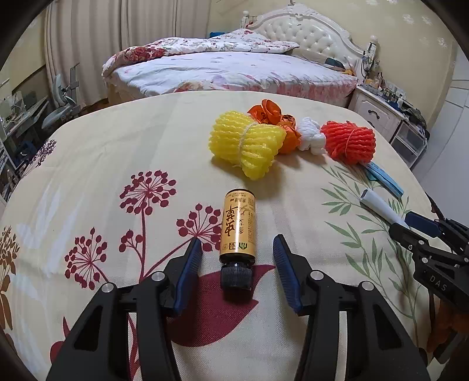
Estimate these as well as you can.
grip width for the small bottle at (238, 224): 2.2 cm.
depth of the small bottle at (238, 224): 11.5 cm.
